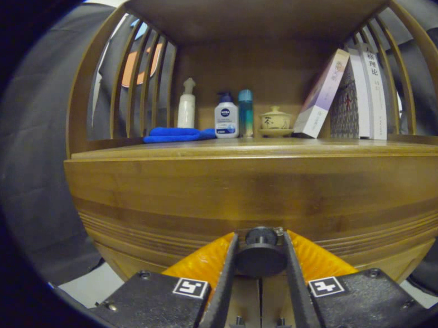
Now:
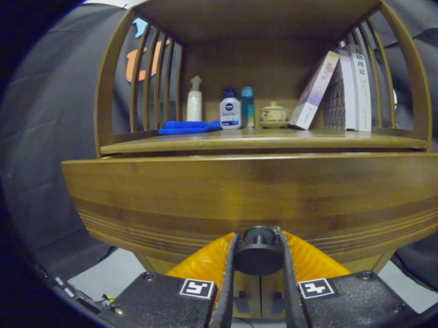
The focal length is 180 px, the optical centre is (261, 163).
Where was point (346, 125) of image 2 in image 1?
[360, 133]
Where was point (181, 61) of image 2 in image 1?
[174, 63]
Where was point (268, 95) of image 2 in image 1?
[268, 100]
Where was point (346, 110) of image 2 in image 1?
[359, 115]
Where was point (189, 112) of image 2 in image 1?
[180, 118]
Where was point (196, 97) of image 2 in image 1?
[189, 101]
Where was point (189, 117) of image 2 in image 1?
[180, 124]
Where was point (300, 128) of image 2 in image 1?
[307, 135]
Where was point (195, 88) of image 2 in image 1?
[187, 92]
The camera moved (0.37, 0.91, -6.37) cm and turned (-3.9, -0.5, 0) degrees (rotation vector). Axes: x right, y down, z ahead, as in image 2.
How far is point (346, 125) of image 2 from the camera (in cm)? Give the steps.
Same point in image 1: (360, 133)
Lens distortion: too large to triangulate
Depth ~ 36.8 cm
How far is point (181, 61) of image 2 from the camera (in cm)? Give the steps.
Same point in image 1: (174, 63)
Lens distortion: too large to triangulate
Depth ~ 44.9 cm
